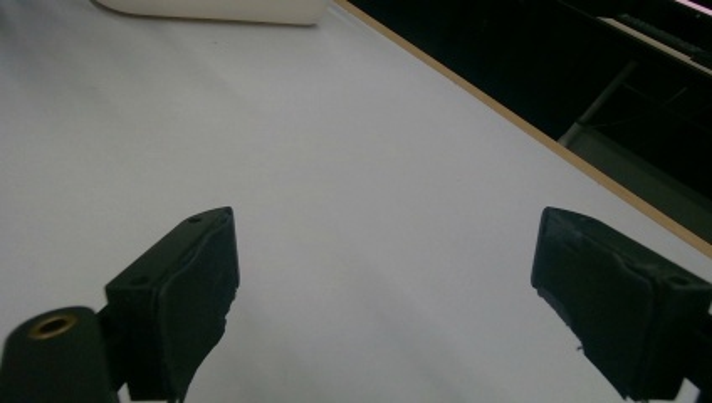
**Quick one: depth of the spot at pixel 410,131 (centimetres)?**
32.7cm.

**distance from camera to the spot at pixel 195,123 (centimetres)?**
23.7cm.

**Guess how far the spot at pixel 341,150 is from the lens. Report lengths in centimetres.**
27.0cm.

